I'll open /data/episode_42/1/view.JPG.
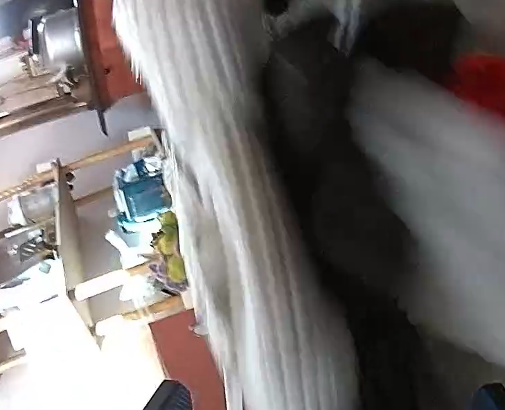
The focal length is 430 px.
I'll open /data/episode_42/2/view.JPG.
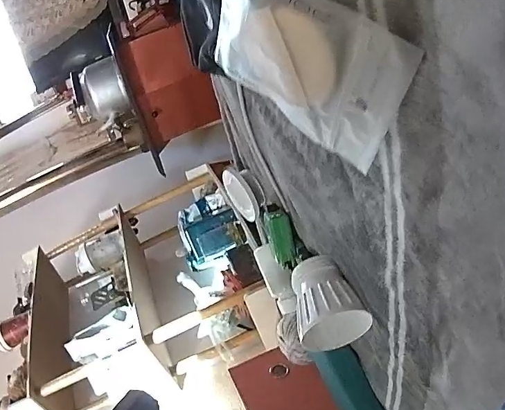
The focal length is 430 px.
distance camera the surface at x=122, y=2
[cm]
About 190.6 centimeters
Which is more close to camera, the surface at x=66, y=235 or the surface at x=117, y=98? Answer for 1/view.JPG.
The surface at x=66, y=235
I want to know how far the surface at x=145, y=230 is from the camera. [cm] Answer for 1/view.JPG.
About 103.4 centimeters
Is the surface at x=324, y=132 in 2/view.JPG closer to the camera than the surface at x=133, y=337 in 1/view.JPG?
Yes
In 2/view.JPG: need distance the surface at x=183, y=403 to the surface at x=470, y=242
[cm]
About 89.1 centimeters
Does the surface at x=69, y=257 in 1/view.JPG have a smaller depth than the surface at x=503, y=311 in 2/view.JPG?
No
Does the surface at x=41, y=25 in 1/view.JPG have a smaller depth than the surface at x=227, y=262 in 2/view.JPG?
No
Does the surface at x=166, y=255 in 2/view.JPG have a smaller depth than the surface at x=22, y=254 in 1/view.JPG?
No
